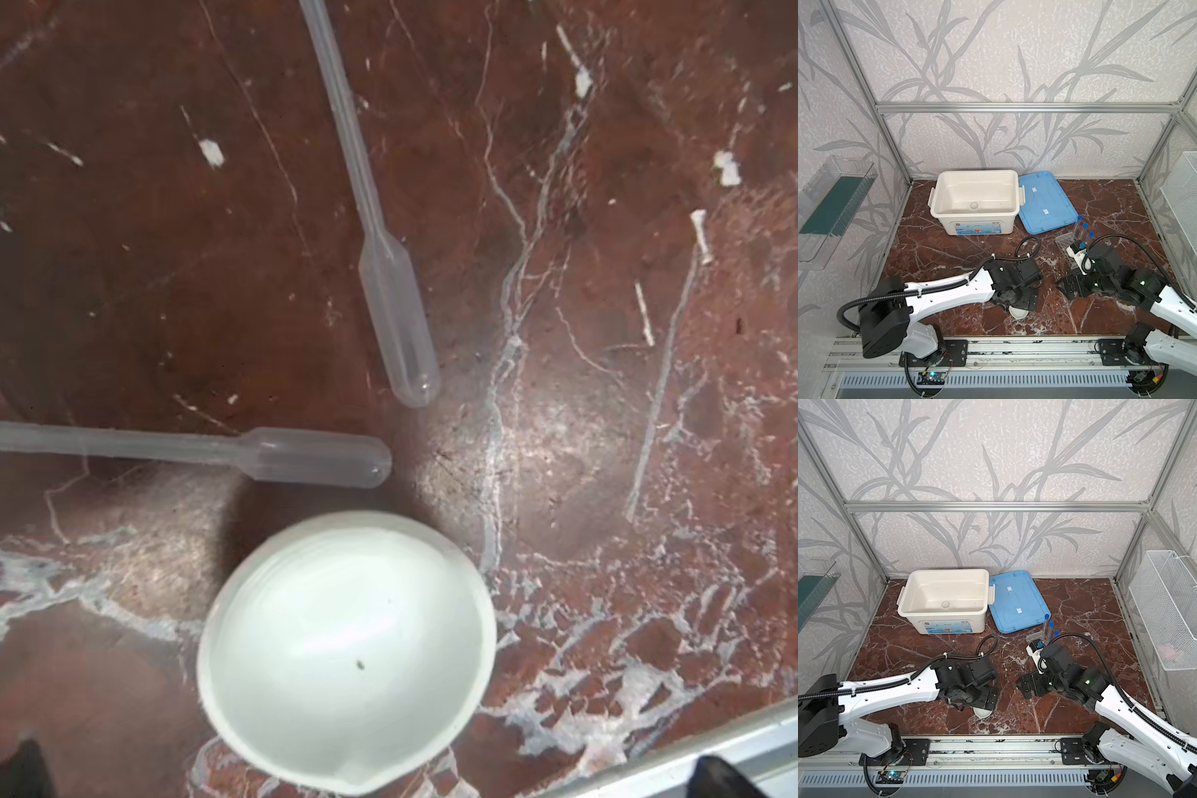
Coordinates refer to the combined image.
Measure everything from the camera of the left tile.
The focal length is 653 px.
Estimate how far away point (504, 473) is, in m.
0.164
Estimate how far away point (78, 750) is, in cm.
16.5
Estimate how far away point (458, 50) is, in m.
0.137
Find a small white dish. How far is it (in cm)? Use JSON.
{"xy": [346, 650], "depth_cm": 16.4}
